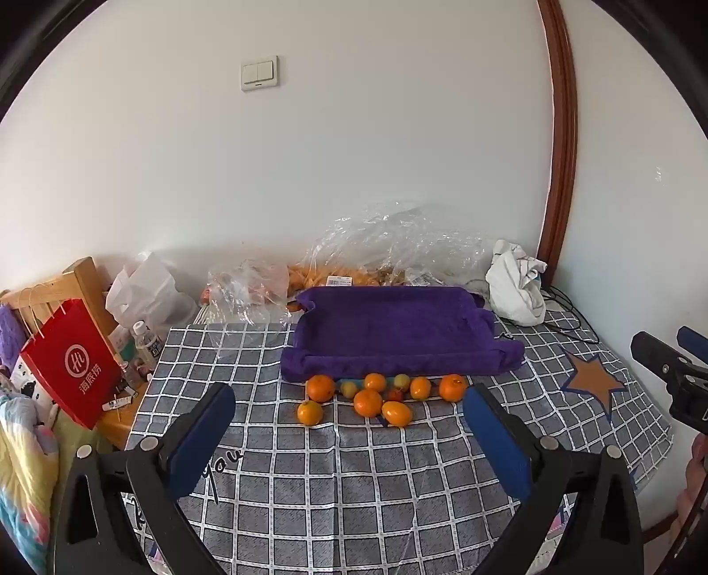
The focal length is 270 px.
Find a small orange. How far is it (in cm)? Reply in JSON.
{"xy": [367, 402], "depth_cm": 34.5}
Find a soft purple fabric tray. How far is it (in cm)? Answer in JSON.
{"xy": [352, 332], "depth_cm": 49.3}
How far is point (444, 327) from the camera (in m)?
0.497
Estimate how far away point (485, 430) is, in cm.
8.6
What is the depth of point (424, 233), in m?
0.621
